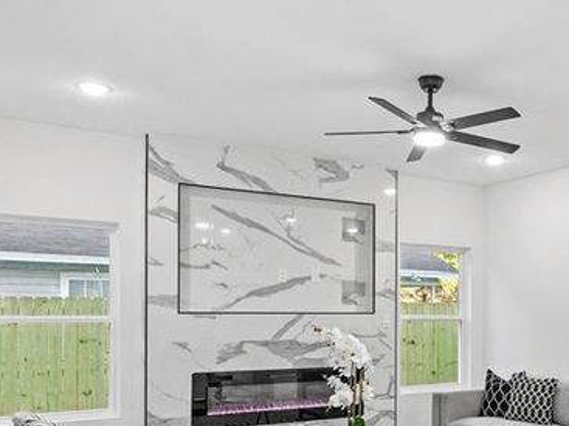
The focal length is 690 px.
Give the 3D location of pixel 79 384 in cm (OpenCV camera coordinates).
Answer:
(-149, 131, 554)

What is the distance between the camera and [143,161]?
5.81 metres

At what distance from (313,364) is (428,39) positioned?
134 inches

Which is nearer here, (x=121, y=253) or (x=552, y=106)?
(x=552, y=106)

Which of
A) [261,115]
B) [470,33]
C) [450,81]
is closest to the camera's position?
[470,33]

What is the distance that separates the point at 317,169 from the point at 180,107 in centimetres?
163

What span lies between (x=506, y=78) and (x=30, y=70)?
2.66 metres

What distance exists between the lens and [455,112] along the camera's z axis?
15.1ft

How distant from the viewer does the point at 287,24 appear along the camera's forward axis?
3.45 meters

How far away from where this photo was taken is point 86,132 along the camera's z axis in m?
5.74

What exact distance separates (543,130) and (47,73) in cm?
321

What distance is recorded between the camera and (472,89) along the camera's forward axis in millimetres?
4131

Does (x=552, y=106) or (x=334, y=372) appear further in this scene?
(x=334, y=372)

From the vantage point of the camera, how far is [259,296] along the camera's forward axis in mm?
6008

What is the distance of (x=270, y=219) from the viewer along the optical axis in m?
6.14

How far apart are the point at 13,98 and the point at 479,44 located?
3.04 meters

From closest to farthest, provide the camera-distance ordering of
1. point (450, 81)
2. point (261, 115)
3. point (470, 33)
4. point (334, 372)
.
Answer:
point (470, 33) < point (450, 81) < point (261, 115) < point (334, 372)

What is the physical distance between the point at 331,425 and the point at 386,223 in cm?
192

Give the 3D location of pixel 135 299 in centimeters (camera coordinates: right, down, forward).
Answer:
(-109, 69, 566)

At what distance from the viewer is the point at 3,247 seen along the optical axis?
5.53 m

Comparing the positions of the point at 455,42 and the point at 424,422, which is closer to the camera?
the point at 455,42

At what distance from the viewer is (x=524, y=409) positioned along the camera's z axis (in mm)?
5432

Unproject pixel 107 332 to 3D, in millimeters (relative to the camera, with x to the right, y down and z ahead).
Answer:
(-1305, 935, 5663)
